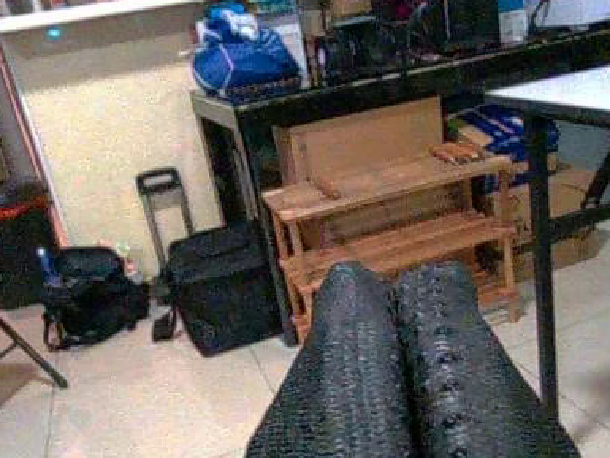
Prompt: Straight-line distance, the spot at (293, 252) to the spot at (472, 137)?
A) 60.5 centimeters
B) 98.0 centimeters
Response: A

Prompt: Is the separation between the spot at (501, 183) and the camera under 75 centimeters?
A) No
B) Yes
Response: A

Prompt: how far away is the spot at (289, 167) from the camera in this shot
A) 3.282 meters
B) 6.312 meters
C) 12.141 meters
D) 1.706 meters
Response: D

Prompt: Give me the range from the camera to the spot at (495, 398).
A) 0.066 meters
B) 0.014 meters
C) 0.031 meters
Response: A

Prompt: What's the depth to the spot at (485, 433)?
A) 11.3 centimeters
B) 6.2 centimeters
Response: B

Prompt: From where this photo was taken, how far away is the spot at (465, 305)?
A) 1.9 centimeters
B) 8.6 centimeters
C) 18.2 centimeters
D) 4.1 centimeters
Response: B

